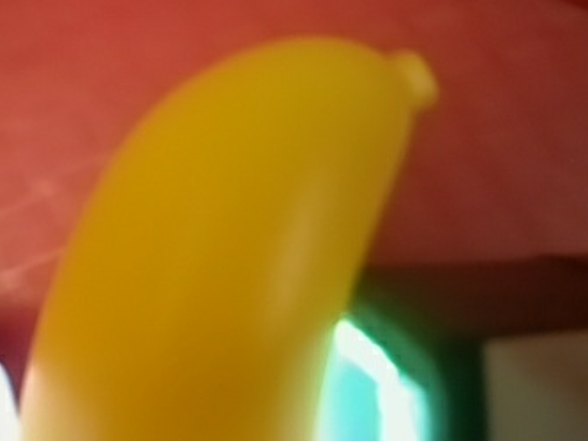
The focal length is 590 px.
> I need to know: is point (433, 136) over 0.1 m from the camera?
no
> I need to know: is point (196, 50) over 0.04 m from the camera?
yes
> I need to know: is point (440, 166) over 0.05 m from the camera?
yes
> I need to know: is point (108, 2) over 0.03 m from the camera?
yes
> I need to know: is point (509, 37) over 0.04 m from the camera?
yes
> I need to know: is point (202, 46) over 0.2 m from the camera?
no
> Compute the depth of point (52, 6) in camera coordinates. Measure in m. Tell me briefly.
It's about 0.070 m away.
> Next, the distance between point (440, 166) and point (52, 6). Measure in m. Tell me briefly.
Around 0.055 m.
